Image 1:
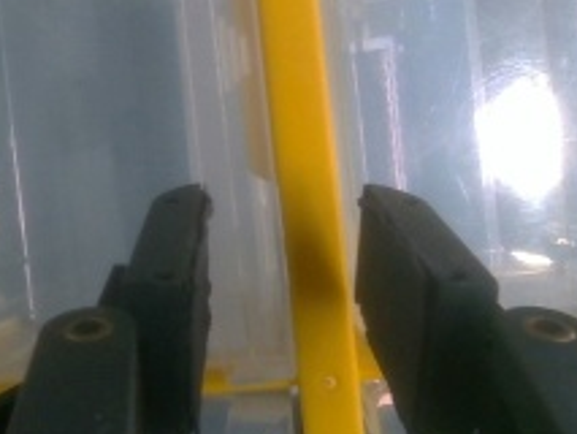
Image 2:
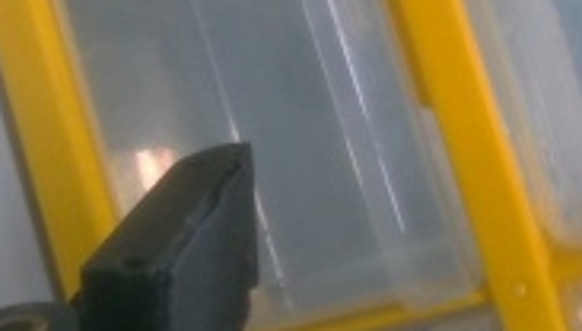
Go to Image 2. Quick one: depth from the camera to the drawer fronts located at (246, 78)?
16.4 centimeters.

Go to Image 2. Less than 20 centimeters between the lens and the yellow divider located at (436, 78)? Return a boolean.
True

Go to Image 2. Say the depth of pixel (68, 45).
18.1 centimeters.

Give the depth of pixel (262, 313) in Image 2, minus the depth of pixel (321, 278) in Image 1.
5.1 centimeters.

